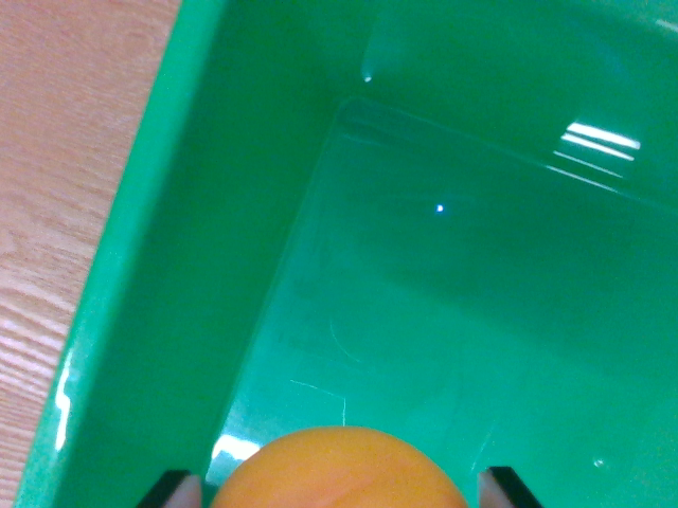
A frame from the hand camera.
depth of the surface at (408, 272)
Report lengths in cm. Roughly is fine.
Close to 30 cm.
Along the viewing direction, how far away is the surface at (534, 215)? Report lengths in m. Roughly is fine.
0.29 m from the camera.
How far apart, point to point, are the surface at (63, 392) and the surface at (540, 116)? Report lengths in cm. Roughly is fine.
19 cm
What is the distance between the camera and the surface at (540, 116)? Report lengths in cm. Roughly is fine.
Estimated at 25 cm.
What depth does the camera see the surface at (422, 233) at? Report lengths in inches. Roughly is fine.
Around 12 in.
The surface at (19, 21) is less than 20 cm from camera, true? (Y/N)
N
